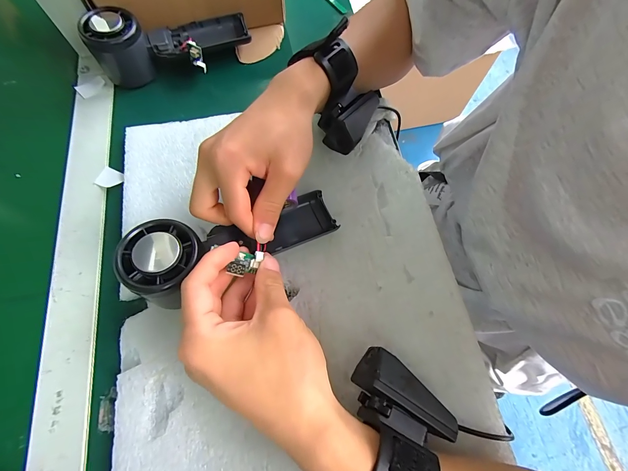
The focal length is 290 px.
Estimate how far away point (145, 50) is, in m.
0.29
